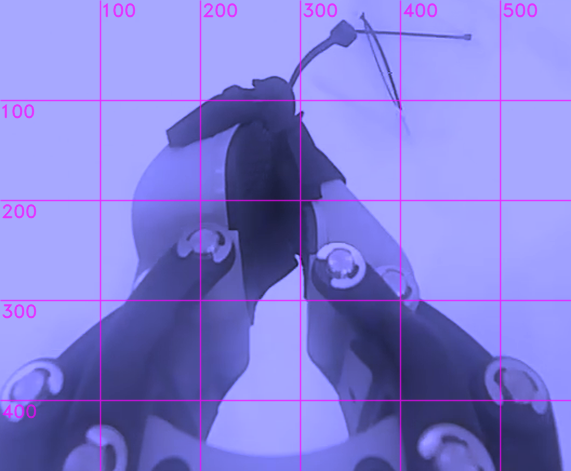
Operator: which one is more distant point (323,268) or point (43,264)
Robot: point (43,264)
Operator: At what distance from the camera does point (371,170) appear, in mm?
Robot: 342
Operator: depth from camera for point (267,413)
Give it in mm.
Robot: 363
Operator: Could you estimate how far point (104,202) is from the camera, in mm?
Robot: 314
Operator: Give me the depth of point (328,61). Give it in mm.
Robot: 320
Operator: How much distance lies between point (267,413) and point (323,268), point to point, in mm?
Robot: 291
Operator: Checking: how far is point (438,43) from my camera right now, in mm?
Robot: 331
